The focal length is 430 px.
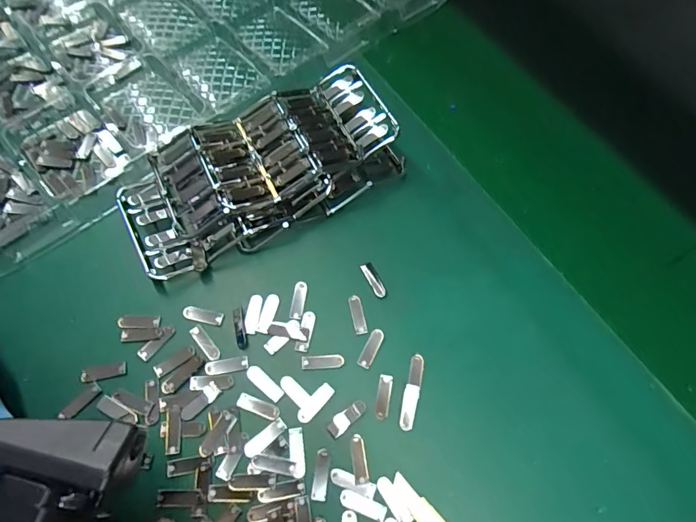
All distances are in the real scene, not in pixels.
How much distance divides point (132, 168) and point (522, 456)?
13.97 inches

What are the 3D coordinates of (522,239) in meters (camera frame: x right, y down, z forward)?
(0.139, -0.017, 0.346)

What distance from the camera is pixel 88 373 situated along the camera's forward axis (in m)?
0.283

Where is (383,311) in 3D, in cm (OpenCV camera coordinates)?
(2.5, 3.6, 31.1)

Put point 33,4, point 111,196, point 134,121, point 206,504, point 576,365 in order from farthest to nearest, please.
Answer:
point 33,4 > point 134,121 > point 111,196 > point 576,365 > point 206,504

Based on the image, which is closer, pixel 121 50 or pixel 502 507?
pixel 502 507

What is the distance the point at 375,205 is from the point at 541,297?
0.139 meters

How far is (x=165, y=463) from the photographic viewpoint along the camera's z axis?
0.263 metres

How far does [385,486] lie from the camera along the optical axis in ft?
0.852

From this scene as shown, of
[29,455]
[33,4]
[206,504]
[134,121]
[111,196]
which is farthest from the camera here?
[33,4]

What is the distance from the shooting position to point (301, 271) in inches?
12.62

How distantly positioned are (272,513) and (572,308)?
24.0 centimetres

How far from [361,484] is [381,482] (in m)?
0.012

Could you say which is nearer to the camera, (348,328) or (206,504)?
(206,504)

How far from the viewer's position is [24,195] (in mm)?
338

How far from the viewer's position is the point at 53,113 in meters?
0.382

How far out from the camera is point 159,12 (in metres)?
0.432

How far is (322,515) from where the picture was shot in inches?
9.99

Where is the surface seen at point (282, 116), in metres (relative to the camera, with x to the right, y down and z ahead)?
(-0.052, -0.114, 0.342)

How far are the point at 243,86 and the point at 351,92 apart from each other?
0.349 feet

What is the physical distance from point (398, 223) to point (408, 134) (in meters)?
0.095

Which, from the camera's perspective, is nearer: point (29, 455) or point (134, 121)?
point (29, 455)

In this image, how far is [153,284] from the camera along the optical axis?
321 millimetres
